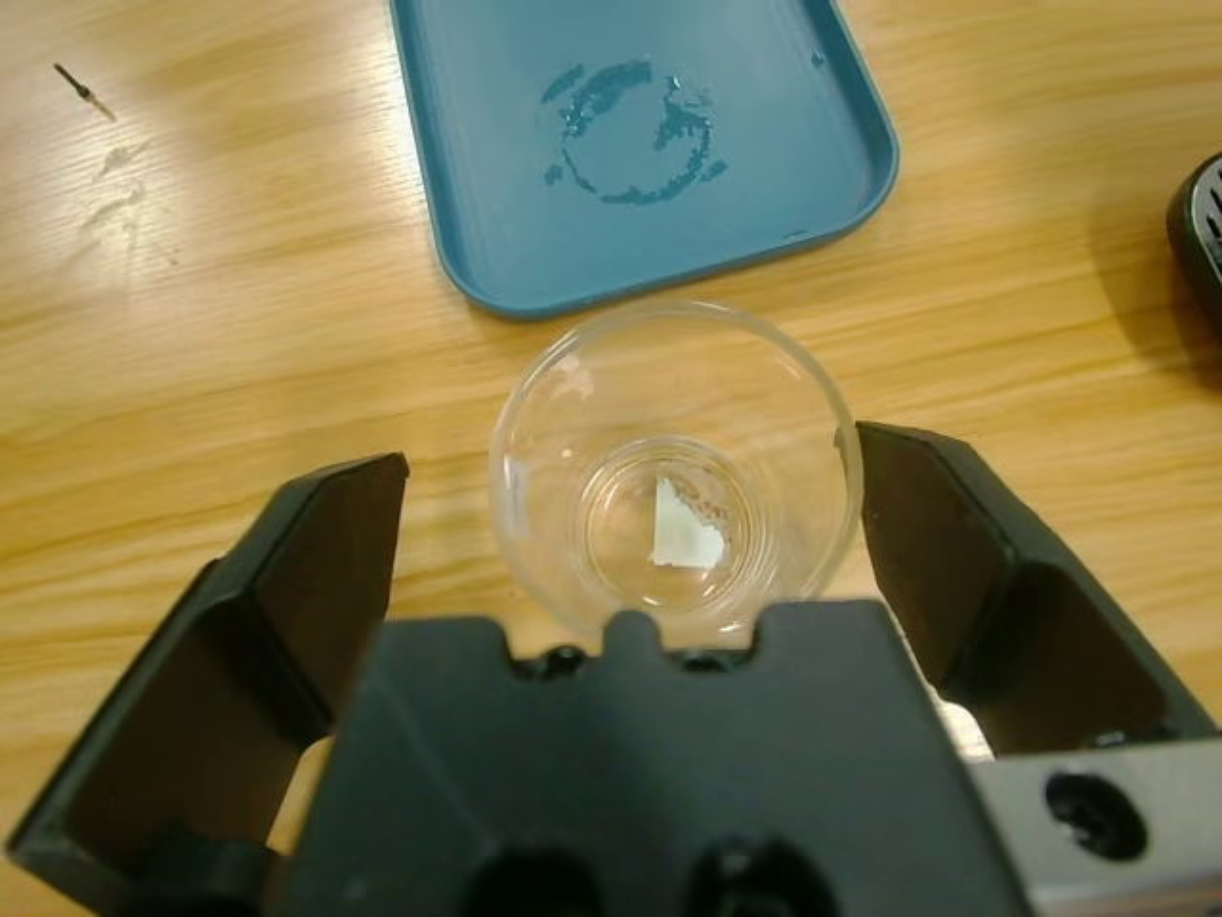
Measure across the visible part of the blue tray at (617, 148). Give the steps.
Physical size ≈ 17.7 cm
Edge pixels: (421, 158), (896, 158)
Size in pixels = 896 − 421 = 475 px
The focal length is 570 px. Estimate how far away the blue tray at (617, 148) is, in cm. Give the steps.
Depth = focal length × physical size ÷ size in pixels = 570 × 17.7 ÷ 475 = 21.2 cm
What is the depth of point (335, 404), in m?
0.208
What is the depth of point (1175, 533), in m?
0.178
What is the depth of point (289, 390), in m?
0.210
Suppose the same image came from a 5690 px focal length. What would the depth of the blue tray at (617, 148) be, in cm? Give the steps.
Depth = focal length × physical size ÷ size in pixels = 5690 × 17.7 ÷ 475 = 212.0 cm
